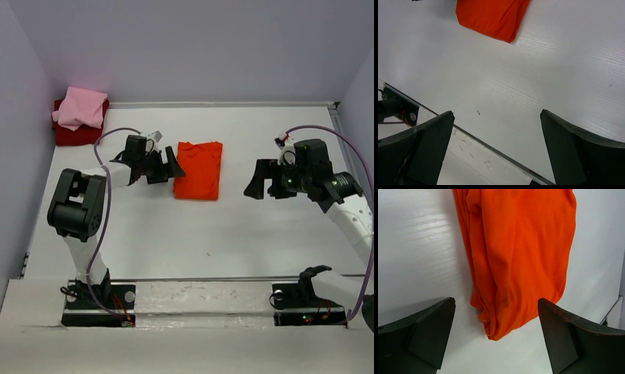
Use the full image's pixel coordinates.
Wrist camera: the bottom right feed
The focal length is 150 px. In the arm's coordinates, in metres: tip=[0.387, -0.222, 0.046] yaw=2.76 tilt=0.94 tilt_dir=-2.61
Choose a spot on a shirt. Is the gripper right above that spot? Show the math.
Shirt: at (520, 258)
Going straight down, the gripper lands at: (495, 299)
Offset right in the picture ≈ 0.035 m
Offset up in the picture ≈ 0.040 m
Picture right, in the arm's axes = (cos(yaw), sin(yaw)) = (cos(2.76), sin(2.76)) = (-0.928, 0.372)
Picture up, in the arm's axes = (-sin(yaw), cos(yaw)) = (-0.372, -0.928)
Move = offset right × picture right + offset up × picture up = 0.035 × (-0.928, 0.372) + 0.040 × (-0.372, -0.928) = (-0.047, -0.024) m
Target = tip + move = (0.387, -0.222) + (-0.047, -0.024) = (0.340, -0.246) m
Length of the move = √((-0.047)² + (-0.024)²) = 0.053 m
Lined up (within 0.02 m)? 0.053 ≥ 0.02, so no
